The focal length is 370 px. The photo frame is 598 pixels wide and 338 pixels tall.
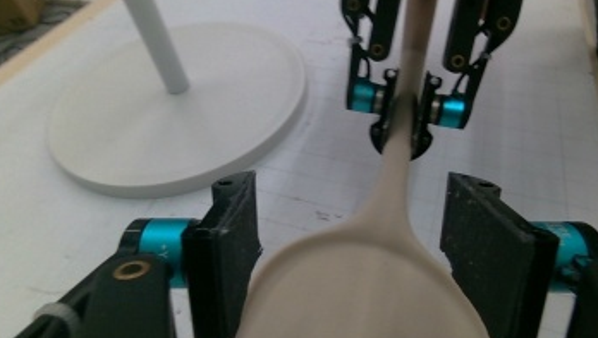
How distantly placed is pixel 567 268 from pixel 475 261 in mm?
20

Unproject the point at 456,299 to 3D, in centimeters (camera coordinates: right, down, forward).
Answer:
(5.6, 4.7, 12.9)

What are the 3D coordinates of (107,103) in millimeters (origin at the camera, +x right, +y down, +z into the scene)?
(-152, -52, 302)

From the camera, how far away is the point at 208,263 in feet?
0.238

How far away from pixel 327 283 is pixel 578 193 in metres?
0.175

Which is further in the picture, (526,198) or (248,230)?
(526,198)

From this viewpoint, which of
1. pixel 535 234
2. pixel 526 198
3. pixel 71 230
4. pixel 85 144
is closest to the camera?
pixel 535 234

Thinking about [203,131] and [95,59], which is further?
[95,59]

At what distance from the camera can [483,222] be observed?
0.273 ft

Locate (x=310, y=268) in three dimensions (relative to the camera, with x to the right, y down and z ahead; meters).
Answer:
(0.005, 0.039, 0.146)

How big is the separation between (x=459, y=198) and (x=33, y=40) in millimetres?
2145

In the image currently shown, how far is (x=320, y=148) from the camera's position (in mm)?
261

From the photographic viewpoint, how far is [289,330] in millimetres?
118

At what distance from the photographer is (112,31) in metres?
0.409

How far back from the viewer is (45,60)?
38.3 centimetres

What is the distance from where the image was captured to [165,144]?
0.865 ft

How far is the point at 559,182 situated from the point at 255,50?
25.5 cm

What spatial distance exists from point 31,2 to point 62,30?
5.993ft

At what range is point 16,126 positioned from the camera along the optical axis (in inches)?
12.44

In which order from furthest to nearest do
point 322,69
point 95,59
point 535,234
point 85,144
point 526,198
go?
1. point 95,59
2. point 322,69
3. point 85,144
4. point 526,198
5. point 535,234

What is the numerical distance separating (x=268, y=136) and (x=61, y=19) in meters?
2.018

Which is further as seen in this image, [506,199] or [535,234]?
[506,199]

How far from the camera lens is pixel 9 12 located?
1736 millimetres
